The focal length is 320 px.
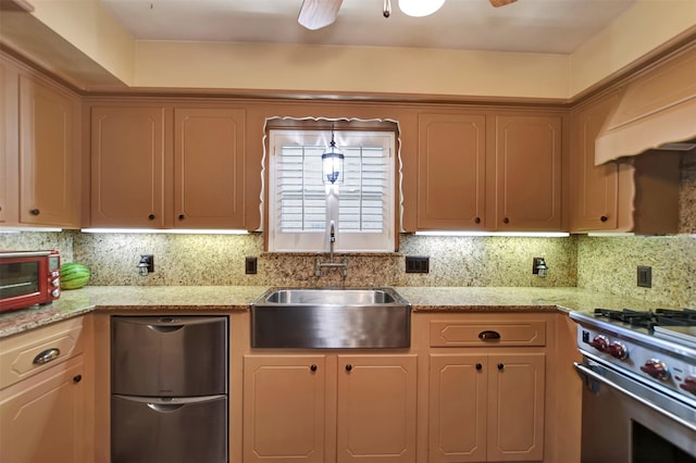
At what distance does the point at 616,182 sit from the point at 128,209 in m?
2.89

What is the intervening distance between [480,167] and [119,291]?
96.4 inches

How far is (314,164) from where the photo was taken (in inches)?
89.3

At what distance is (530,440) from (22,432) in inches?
95.5

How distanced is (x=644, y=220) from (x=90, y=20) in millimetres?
3102

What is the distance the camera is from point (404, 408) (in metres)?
1.73

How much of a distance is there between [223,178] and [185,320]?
88cm

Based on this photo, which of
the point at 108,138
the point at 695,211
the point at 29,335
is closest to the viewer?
the point at 29,335

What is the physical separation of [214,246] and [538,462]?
7.80 ft

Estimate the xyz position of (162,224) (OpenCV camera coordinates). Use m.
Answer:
(-1.18, -0.04, 2.04)

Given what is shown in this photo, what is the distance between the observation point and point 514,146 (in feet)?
6.96

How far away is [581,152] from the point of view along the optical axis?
2047 mm

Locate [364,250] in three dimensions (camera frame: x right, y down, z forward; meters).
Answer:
(0.12, 0.14, 2.30)

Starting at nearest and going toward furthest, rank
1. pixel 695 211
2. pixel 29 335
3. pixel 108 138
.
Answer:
pixel 29 335 < pixel 695 211 < pixel 108 138

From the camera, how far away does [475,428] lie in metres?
1.74

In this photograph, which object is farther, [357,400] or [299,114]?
[299,114]

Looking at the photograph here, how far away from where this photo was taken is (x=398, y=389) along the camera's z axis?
172 centimetres

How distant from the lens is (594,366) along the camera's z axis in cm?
150

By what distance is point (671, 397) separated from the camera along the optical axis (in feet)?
3.78

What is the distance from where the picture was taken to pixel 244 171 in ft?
6.76

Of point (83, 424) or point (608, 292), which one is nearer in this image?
point (83, 424)

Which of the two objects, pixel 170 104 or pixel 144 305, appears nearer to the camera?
pixel 144 305

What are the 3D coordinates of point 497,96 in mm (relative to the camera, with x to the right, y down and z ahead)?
(998, -904, 2143)
